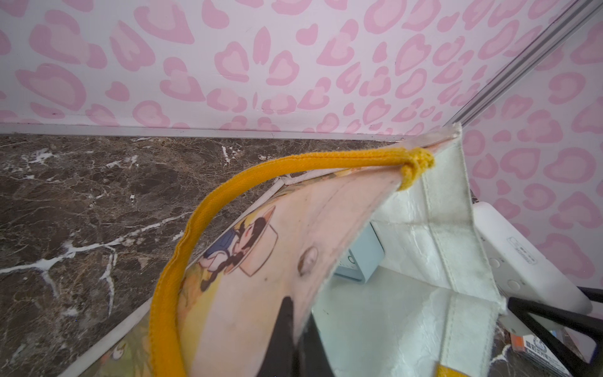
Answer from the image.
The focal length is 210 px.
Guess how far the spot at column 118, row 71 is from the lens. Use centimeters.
32.6 cm.
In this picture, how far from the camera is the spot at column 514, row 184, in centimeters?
54.0 cm.
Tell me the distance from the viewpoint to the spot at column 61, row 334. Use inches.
9.2 in.
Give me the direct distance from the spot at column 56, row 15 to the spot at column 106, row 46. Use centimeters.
4.9 cm.
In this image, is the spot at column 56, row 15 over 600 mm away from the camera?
No.
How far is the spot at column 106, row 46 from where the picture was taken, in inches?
11.7 in.
